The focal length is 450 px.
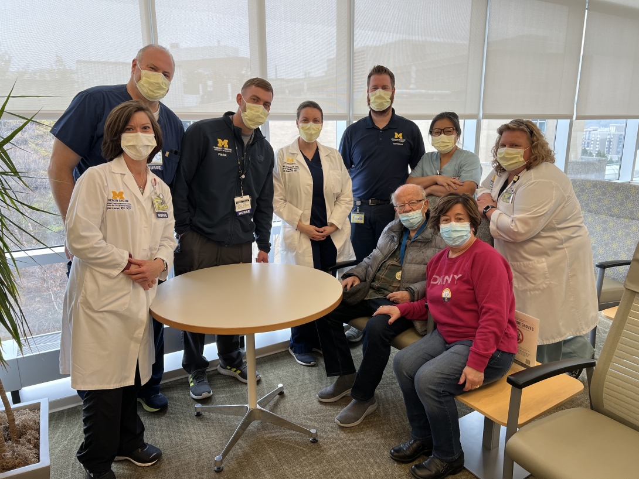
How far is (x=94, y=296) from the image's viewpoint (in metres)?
1.81

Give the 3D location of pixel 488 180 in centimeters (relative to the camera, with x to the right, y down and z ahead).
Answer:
(105, -37, 277)

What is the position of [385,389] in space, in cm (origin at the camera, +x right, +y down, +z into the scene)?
(42, 95, 282)

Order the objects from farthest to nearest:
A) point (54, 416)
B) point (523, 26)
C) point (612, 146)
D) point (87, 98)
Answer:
1. point (612, 146)
2. point (523, 26)
3. point (54, 416)
4. point (87, 98)

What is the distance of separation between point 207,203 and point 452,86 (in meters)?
2.87

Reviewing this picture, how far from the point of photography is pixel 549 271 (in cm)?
242

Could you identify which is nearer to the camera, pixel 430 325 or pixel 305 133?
pixel 430 325

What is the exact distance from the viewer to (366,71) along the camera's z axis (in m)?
3.68

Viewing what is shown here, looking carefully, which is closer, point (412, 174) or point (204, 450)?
point (204, 450)

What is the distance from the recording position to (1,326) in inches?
109

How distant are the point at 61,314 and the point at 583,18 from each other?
6.03 meters

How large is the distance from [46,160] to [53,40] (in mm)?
678

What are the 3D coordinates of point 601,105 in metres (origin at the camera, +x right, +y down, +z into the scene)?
(3.50, -1.67, 5.54)

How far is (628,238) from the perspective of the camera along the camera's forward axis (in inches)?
126

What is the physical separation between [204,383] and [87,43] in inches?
83.2

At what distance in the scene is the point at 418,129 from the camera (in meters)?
3.14

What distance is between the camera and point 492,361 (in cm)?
192

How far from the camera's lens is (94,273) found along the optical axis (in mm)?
1822

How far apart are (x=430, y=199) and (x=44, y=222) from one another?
2.32 m

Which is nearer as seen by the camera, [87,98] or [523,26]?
[87,98]

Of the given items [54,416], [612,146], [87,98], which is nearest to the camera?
[87,98]

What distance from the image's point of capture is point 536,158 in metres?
2.37

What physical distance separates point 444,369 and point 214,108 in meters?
2.21
